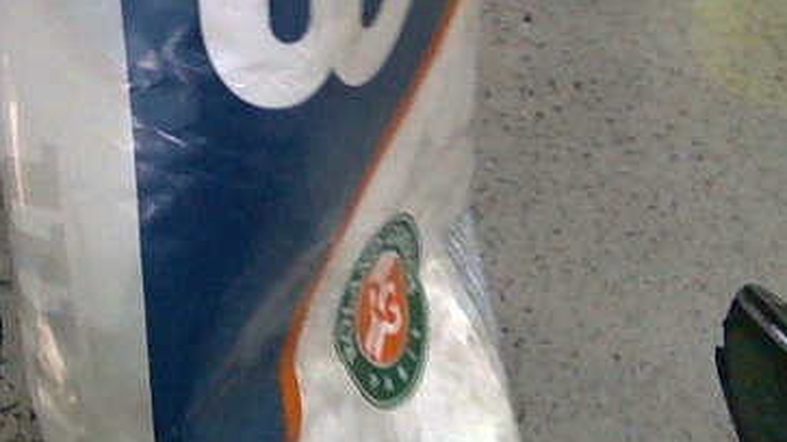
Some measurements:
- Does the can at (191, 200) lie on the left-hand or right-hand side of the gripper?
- Looks like left.
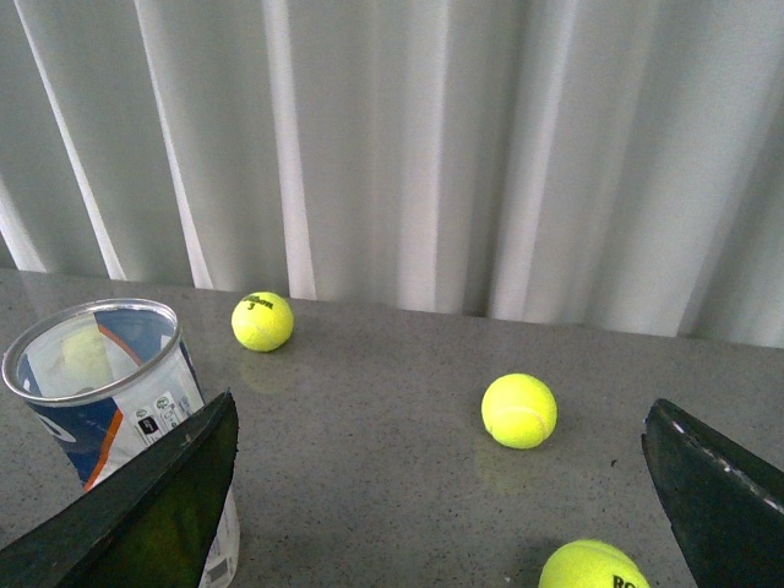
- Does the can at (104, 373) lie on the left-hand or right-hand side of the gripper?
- Looks like left.
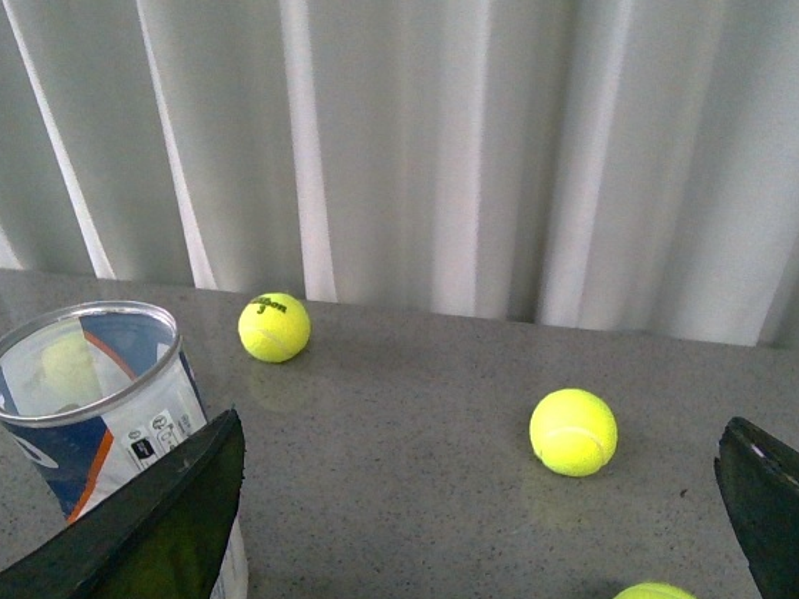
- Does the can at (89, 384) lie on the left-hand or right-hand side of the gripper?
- Looks like left.
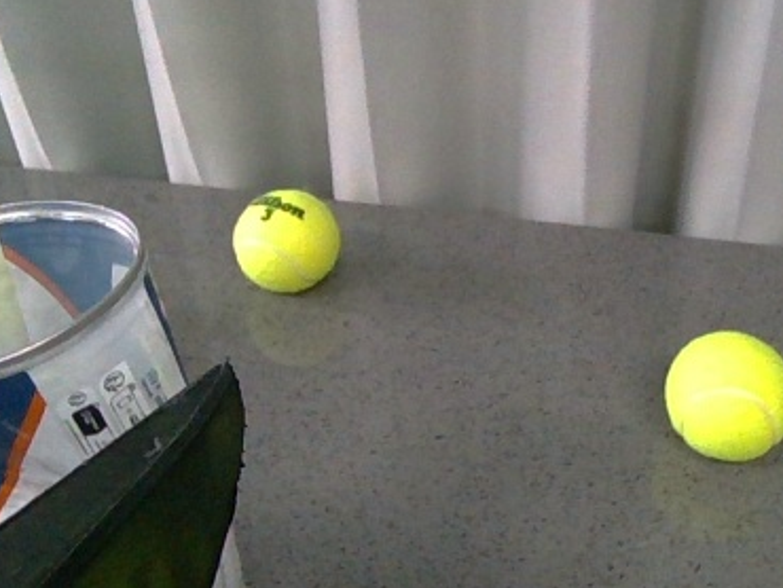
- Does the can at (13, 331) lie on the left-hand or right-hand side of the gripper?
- Looks like left.
